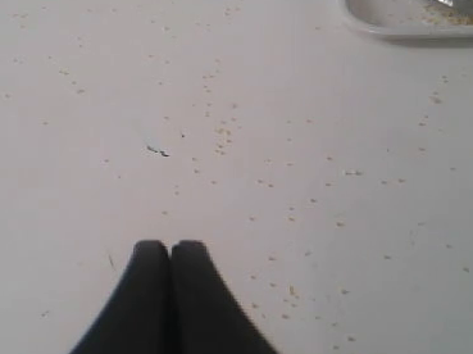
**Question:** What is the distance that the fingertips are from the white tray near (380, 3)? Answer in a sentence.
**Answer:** From the fingertips, the distance to the white tray near (380, 3) comes to 33.4cm.

